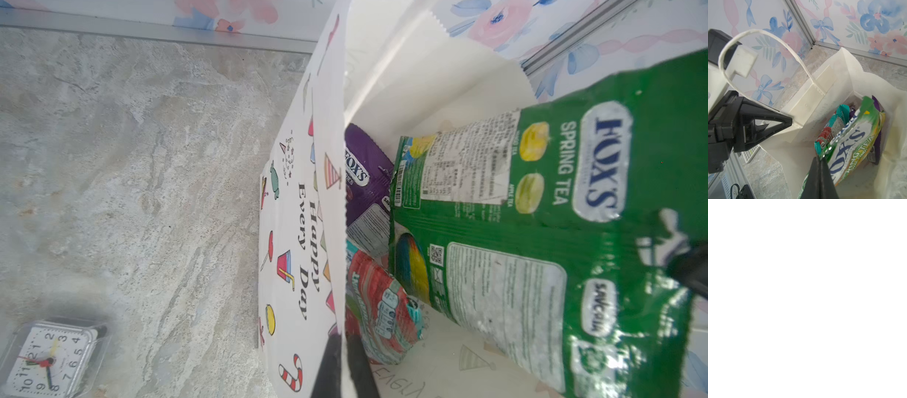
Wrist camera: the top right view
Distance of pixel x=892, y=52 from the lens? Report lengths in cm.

39.5 cm

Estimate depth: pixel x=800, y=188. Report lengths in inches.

7.1 in

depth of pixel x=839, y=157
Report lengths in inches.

3.7 in

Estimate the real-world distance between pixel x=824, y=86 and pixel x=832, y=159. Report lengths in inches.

5.4 in

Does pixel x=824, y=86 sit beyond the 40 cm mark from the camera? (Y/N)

N

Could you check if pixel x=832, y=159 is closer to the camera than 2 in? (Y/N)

N

